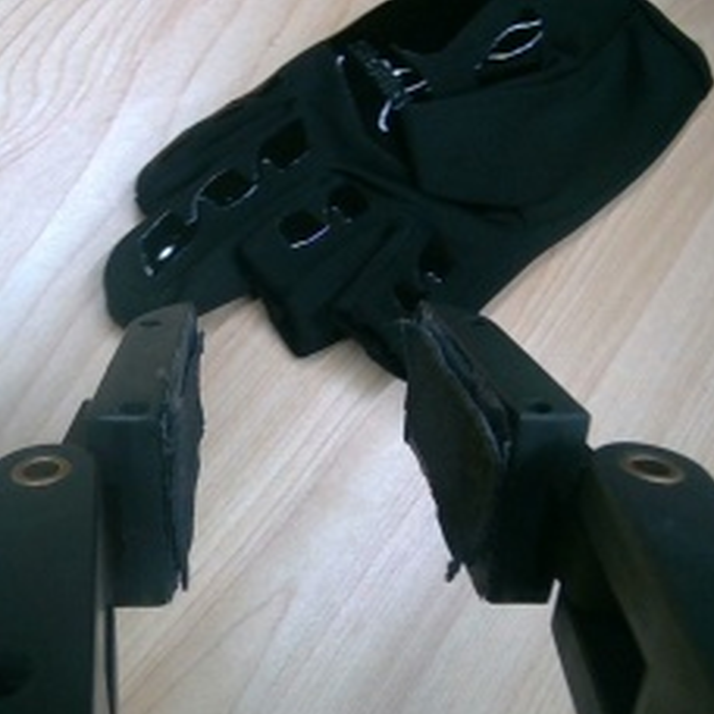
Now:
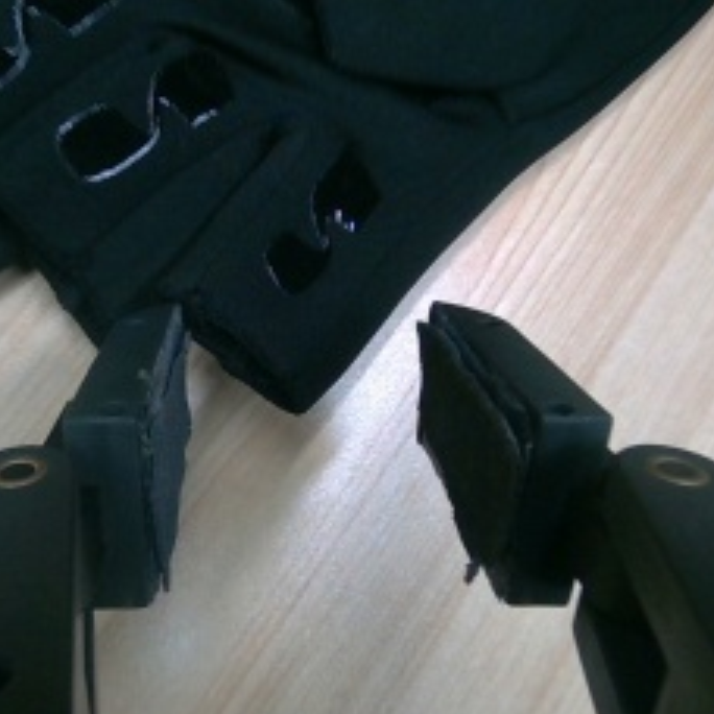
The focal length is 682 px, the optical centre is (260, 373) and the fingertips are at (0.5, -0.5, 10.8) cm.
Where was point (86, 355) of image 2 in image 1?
[280, 351]
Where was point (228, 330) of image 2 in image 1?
[372, 332]
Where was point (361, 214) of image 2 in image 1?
[444, 273]
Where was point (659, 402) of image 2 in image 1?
[643, 406]
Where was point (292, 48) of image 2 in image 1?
[400, 182]
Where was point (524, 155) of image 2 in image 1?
[539, 245]
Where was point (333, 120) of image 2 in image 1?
[425, 221]
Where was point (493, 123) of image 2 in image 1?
[519, 226]
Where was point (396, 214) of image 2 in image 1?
[464, 274]
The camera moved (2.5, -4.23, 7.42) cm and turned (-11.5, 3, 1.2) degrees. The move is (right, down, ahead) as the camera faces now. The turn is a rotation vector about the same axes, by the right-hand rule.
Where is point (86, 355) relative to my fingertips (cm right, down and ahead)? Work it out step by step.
In image 1: (280, 351)
Lens distortion: small
Without the rotation = (280, 351) rotated by (11.5, -3, -1.2) degrees = (242, 211)
Shift in x = 242 - 86 = 156 px
Pixels from centre = 242 - 260 = -18 px
Depth = (focal length * move right - pixels from centre * move ahead) / shift = (682 * 2.5 - (-18) * 7.42) / 156 = (1705 - (-133.56)) / 156 = 1838.56 / 156 = 11.8 cm
Right of the camera = (x - centre x) * depth / focal length = (86 - 260) * 11.8 / 682 = -3.0 cm
Down from the camera = (y - centre y) * depth / focal length = (355 - 373) * 11.8 / 682 = -0.3 cm
From the fingertips = (right, down, depth) - fingertips = (-3.0, -0.3, 11.8) - (0.5, -0.5, 10.8) = (-3.5, 0.2, 1.0) cm
Would the fingertips close on that exact spot? maybe
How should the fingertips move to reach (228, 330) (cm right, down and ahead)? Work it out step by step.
In image 1: (372, 332)
Lens distortion: small
Without the rotation = (372, 332) rotated by (11.5, -3, -1.2) degrees = (336, 190)
Shift in y = 190 - 330 = -140 px
Pixels from centre = 190 - 373 = -183 px
Depth = (focal length * move down - pixels from centre * move ahead) / shift = (682 * (-4.23) - (-183) * 7.42) / (-140) = (-2884.86 - (-1357.86)) / (-140) = -1527 / (-140) = 10.9 cm
Right of the camera = (x - centre x) * depth / focal length = (228 - 260) * 10.9 / 682 = -0.5 cm
Down from the camera = (y - centre y) * depth / focal length = (330 - 373) * 10.9 / 682 = -0.7 cm
From the fingertips = (right, down, depth) - fingertips = (-0.5, -0.7, 10.9) - (0.5, -0.5, 10.8) = (-1.0, -0.2, 0.1) cm
Would the fingertips close on that exact spot? yes
